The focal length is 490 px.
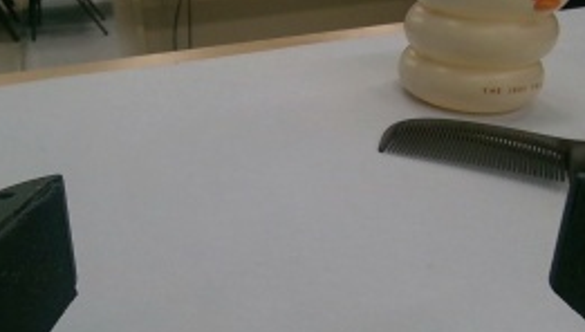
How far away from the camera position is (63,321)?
178 millimetres

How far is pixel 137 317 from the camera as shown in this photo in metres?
0.183

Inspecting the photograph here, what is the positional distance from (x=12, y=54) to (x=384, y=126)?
2.995m

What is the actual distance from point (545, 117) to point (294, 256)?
0.795 ft

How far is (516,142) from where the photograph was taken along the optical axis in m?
0.293

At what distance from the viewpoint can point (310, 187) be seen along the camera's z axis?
10.61 inches

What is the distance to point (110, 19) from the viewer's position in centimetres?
334.4

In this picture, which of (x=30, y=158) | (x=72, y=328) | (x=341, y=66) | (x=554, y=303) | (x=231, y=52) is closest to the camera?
(x=72, y=328)

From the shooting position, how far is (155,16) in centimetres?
155.0

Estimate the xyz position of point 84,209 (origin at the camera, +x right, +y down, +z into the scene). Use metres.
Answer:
(-0.107, 0.022, 0.242)

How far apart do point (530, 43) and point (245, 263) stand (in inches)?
9.55

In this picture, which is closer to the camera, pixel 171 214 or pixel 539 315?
pixel 539 315

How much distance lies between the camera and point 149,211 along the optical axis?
243mm

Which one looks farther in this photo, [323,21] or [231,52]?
[323,21]

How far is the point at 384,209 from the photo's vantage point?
0.832ft

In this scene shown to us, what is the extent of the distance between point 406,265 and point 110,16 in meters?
3.589

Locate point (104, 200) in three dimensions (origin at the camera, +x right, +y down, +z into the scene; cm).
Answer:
(-10.0, 1.8, 25.1)

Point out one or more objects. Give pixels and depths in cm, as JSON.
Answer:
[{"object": "comb", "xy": [545, 155], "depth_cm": 28.6}]
